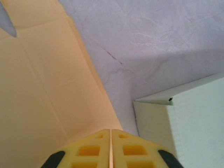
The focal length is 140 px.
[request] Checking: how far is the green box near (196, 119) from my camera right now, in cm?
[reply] 10.4
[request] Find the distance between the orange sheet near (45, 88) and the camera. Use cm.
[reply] 9.5
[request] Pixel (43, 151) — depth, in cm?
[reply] 9.2
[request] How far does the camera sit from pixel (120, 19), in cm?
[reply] 12.6
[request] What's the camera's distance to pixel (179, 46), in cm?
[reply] 16.1
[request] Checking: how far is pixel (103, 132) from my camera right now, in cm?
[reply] 8.3
